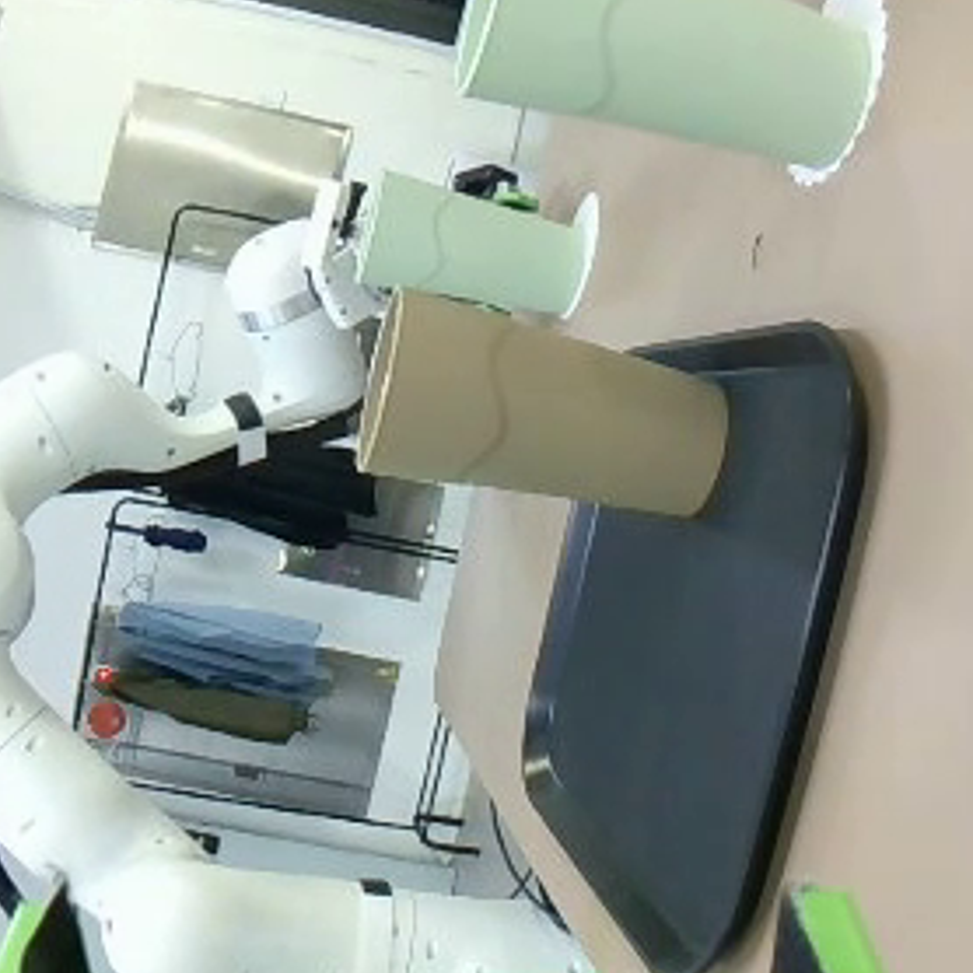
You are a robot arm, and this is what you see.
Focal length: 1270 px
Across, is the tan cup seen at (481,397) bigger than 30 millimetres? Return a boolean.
True

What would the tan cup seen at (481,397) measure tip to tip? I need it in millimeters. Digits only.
160

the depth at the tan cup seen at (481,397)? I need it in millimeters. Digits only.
531

